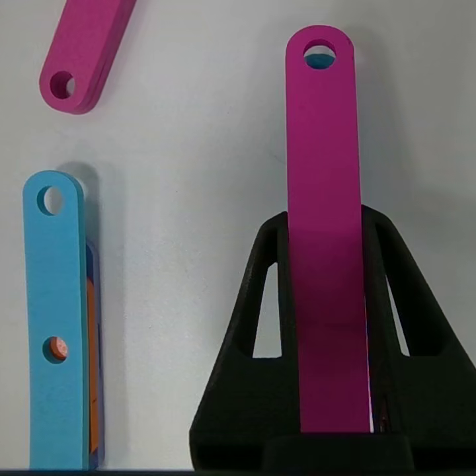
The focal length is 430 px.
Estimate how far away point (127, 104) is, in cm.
14.6
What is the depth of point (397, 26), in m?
0.131
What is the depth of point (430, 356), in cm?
9.2
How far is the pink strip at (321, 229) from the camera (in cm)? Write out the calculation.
Physical size ≈ 2.0 cm
Endpoints: (288, 231), (361, 227)
Size in the image = √((361 - 288)² + (231 - 227)²) = 73 px
Distance from the camera = focal length · physical size / size in the image = 430 · 2.0 / 73 = 11.8 cm
